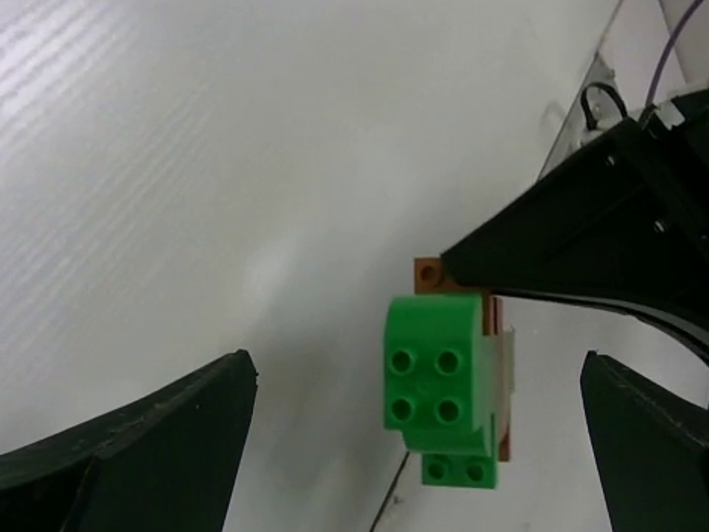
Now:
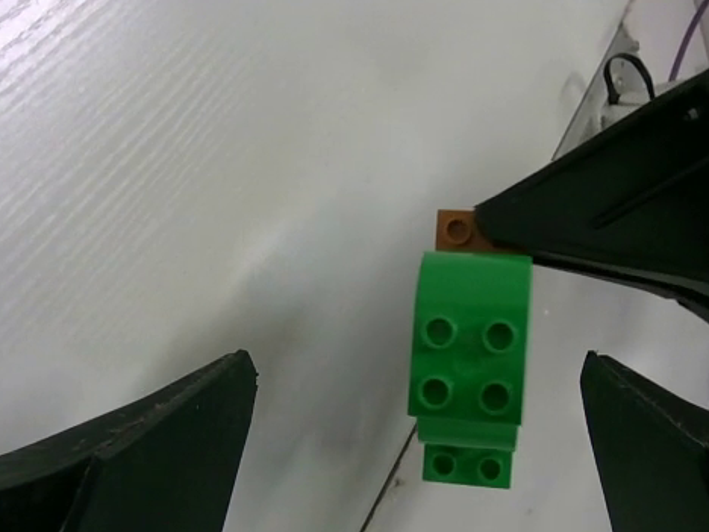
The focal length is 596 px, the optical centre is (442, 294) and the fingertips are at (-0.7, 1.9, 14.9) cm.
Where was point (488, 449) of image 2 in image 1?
[471, 455]
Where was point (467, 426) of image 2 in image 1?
[432, 435]
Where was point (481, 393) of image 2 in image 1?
[437, 408]
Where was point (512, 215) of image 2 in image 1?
[472, 259]
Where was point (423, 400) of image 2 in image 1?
[393, 417]
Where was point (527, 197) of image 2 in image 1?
[483, 242]
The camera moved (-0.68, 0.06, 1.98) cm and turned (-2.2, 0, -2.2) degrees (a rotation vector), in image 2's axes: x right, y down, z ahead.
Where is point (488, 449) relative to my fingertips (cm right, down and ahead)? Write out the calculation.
Match in image 1: (471, 455)
Lens distortion: small
Without the rotation = (471, 455) rotated by (2.2, 0, 2.2) degrees = (465, 432)
Parallax in x = 465 − 488 = -23 px
Pixels from centre = 465 − 442 = 23 px
Depth = (focal length × move right − pixels from centre × move ahead) / parallax = (596 × (-0.68) − 23 × 1.98) / (-23) = (-405.28 − 45.54) / (-23) = -450.82 / (-23) = 19.6 cm
Right of the camera = (x − centre x) × depth / focal length = (488 − 442) × 19.6 / 596 = 1.5 cm
Down from the camera = (y − centre y) × depth / focal length = (449 − 294) × 19.6 / 596 = 5.1 cm
Offset = (right, down, depth) − fingertips = (1.5, 5.1, 19.6) − (-0.7, 1.9, 14.9) = (2.2, 3.2, 4.7) cm
Would the fingertips close on that exact spot? no
